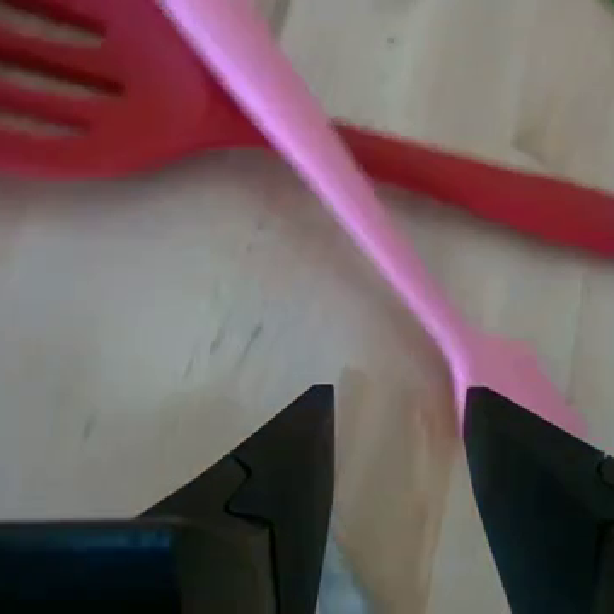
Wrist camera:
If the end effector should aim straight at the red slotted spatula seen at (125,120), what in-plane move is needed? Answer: Left by 6.1 centimetres / up by 5.4 centimetres
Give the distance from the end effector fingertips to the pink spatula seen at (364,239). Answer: ~5.2 centimetres
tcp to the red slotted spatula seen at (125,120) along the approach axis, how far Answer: ~3.5 centimetres
